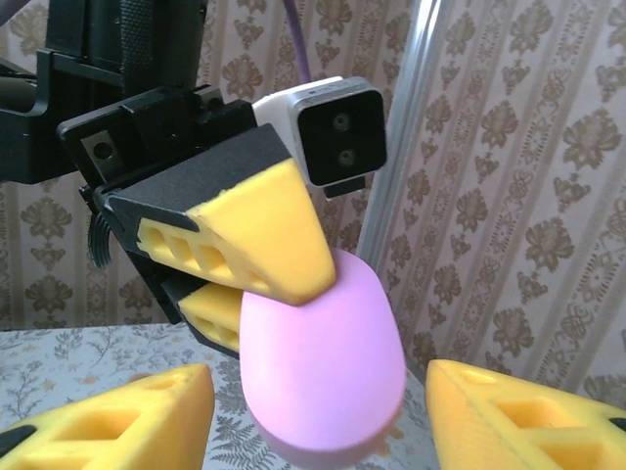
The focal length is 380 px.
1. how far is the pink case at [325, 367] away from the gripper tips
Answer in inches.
I estimate 0.3 inches.
